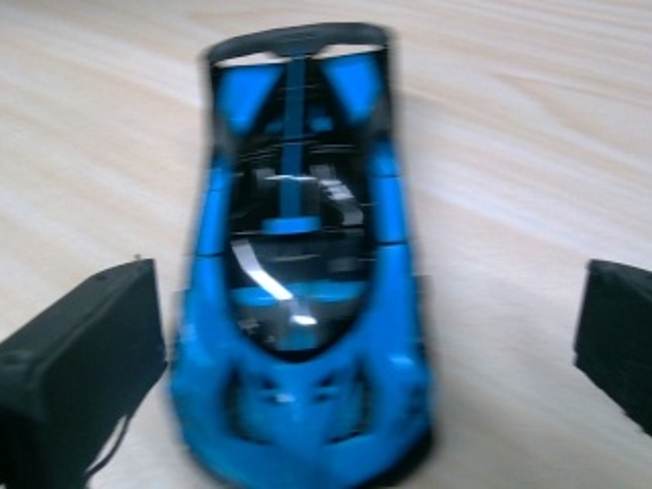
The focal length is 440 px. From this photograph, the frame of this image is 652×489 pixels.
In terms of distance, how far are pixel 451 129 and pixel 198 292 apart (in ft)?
0.381

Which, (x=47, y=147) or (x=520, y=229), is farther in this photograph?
(x=47, y=147)

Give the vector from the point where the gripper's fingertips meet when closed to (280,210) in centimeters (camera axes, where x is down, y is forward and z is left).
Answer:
(-1.6, 1.7, 2.3)

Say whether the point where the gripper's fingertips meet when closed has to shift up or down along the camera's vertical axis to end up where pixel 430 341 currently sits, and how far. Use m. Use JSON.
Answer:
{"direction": "down", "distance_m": 0.022}

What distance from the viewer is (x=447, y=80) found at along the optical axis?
0.188 m

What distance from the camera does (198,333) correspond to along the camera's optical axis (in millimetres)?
110

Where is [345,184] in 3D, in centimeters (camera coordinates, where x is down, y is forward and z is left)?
(-1.8, 13.3, -0.6)

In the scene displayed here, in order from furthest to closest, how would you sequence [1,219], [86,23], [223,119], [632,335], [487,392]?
[86,23]
[1,219]
[223,119]
[487,392]
[632,335]

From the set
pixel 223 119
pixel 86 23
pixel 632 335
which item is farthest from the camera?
pixel 86 23

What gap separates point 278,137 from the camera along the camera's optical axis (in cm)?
14.3

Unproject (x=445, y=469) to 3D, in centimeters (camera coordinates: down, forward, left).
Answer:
(5.9, 11.4, -3.1)

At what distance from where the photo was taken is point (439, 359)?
0.129m

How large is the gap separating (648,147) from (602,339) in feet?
0.384

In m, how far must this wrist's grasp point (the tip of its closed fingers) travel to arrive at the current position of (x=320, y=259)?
0.014

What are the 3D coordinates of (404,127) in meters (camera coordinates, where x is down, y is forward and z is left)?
(-0.047, 0.177, -0.031)

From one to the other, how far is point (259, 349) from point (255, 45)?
11.0cm

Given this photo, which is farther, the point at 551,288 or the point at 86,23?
the point at 86,23

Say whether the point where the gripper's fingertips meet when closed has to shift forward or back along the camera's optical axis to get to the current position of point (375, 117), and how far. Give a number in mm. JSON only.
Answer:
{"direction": "forward", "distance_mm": 30}

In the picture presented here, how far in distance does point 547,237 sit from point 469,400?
61 millimetres

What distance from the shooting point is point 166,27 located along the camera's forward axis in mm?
229

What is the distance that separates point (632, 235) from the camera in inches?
5.61

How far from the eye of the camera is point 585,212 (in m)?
0.149

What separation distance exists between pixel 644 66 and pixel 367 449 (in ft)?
0.618

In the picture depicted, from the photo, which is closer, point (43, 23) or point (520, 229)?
point (520, 229)

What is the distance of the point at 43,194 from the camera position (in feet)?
0.585

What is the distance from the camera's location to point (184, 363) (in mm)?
107

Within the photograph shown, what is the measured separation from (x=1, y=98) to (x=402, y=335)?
8.84 inches
